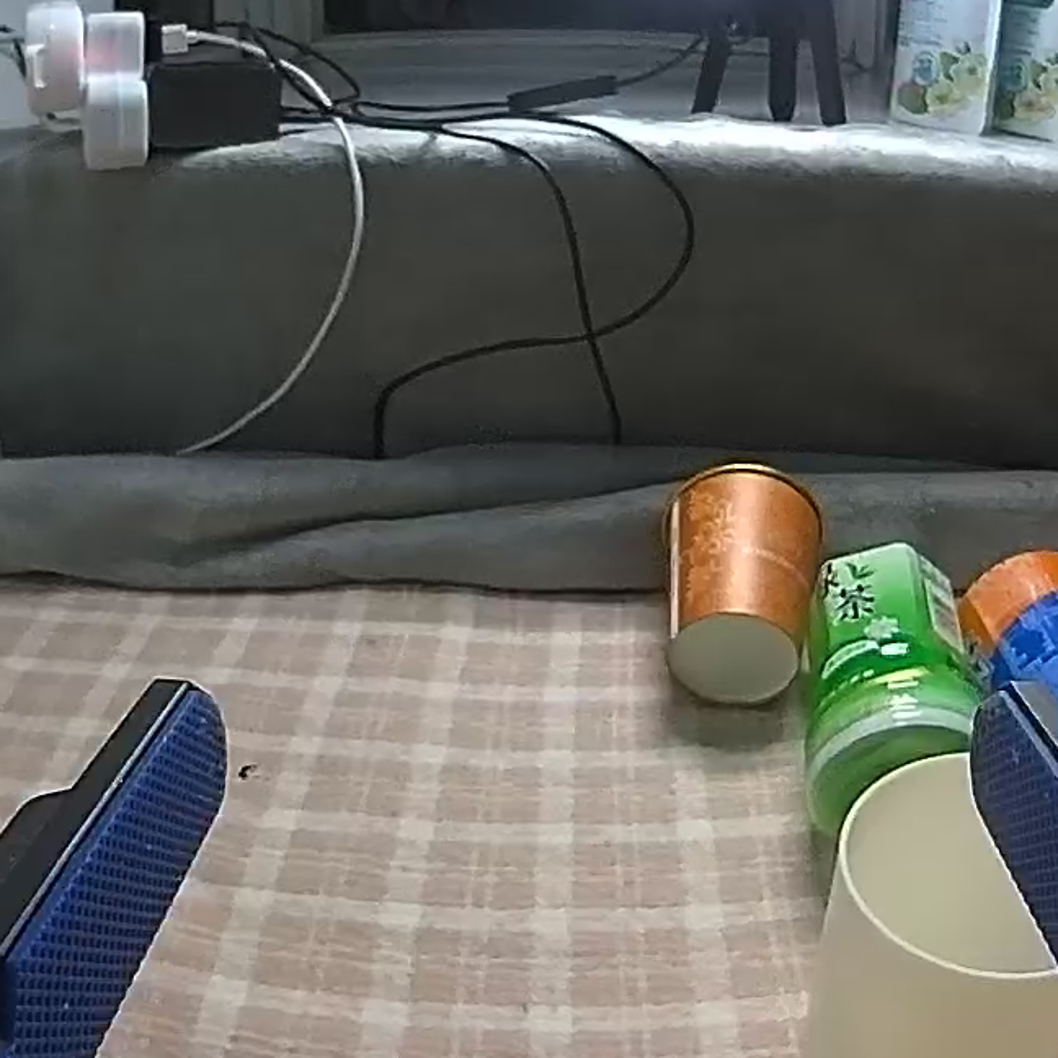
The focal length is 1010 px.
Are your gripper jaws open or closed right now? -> Open
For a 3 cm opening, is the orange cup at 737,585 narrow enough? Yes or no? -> No
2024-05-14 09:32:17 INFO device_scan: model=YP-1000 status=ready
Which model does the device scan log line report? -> The log line reports the model as YP-1000.
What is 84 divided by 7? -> 12
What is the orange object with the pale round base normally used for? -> Holding drinks
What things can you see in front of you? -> I can see an orange cup, a green bottle, a cream cup, an orange and blue object, some cables and plugs, black stand legs and pale containers on a ledge, grey fabric and a checked cloth.
